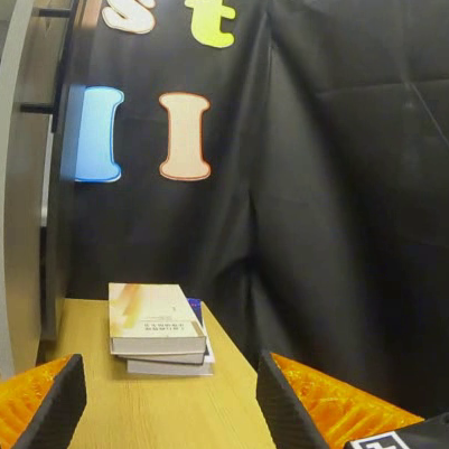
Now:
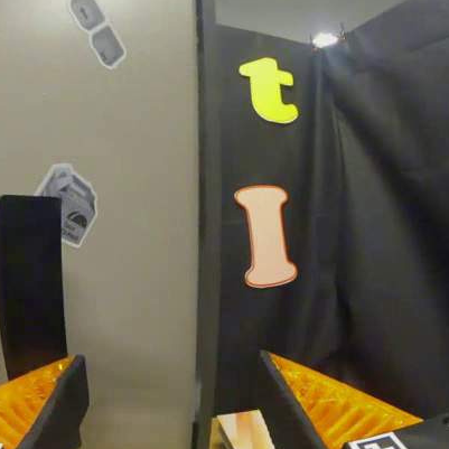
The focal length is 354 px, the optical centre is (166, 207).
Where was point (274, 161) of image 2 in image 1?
[204, 77]
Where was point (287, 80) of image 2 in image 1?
[229, 13]
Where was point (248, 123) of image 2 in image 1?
[183, 43]
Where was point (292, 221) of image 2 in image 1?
[213, 128]
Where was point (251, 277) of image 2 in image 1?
[165, 168]
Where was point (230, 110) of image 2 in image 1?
[166, 31]
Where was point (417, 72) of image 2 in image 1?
[341, 9]
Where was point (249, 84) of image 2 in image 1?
[191, 13]
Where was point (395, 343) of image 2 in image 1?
[296, 249]
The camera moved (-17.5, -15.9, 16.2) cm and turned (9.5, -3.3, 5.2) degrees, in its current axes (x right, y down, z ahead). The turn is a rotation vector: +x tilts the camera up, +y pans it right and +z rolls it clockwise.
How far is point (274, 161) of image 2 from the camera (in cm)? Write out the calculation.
Same point in image 1: (204, 77)
Lens distortion: too large to triangulate
Estimated depth: about 102.5 cm
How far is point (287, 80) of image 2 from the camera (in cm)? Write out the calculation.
Same point in image 1: (229, 13)
Lens distortion: too large to triangulate
Estimated depth: about 111.2 cm
